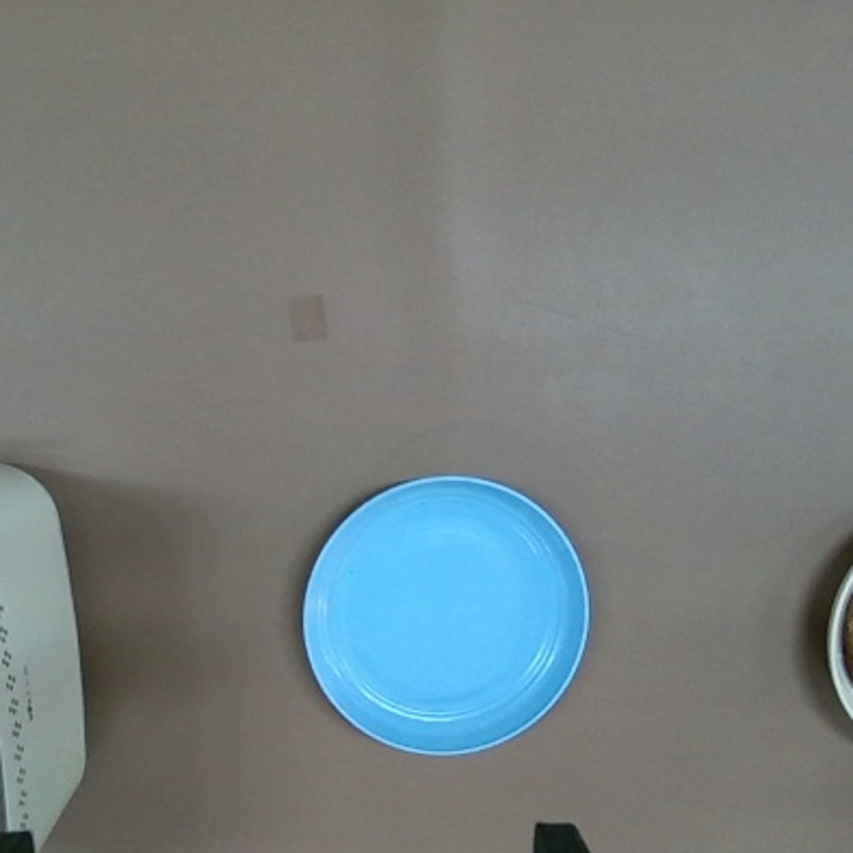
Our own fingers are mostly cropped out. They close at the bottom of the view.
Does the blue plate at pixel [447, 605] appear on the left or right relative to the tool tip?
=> Hmm, right.
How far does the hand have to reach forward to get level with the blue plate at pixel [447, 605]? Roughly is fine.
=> 43 cm.
